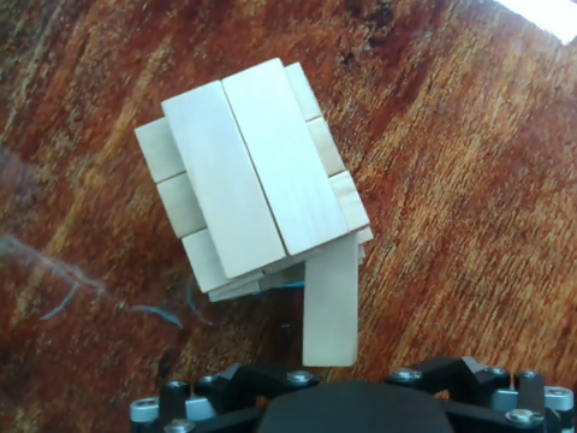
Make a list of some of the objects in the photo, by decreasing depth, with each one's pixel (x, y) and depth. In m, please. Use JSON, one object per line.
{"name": "wooden block", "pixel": [364, 235], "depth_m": 0.270}
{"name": "wooden block", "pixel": [250, 288], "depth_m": 0.267}
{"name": "wooden block", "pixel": [331, 294], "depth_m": 0.254}
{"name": "wooden block", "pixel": [308, 105], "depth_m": 0.229}
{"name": "wooden block", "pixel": [162, 158], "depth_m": 0.229}
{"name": "wooden block", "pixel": [320, 132], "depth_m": 0.228}
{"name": "wooden block", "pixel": [178, 197], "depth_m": 0.228}
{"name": "wooden block", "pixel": [355, 214], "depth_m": 0.226}
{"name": "wooden block", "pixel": [206, 265], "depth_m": 0.225}
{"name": "wooden block", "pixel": [230, 195], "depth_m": 0.215}
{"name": "wooden block", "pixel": [307, 212], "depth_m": 0.214}

